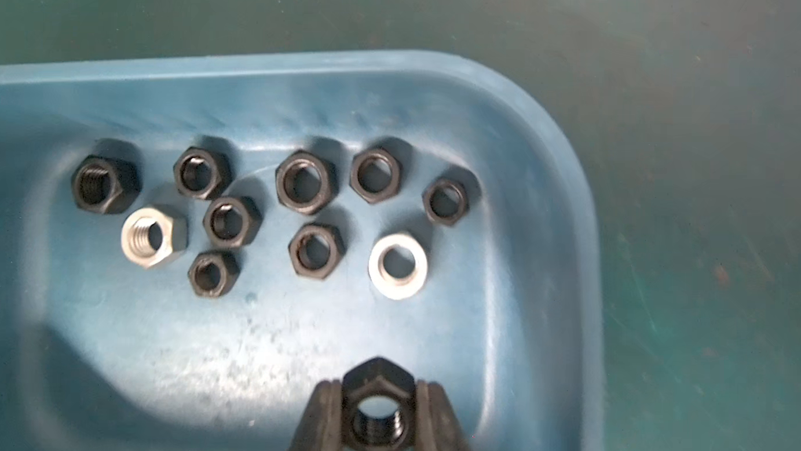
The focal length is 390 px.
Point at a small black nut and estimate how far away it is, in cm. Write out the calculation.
Position in the image: (201, 172)
Endpoints: (174, 168), (229, 179)
Span in pixels = √((229 − 174)² + (179 − 168)²) = 56 px
Actual span ≈ 2.5 cm
Depth = focal length × actual span / span in pixels = 390 × 2.5 / 56 = 17.4 cm
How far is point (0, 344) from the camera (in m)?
0.176
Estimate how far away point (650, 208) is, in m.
0.163
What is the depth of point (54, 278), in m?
0.189
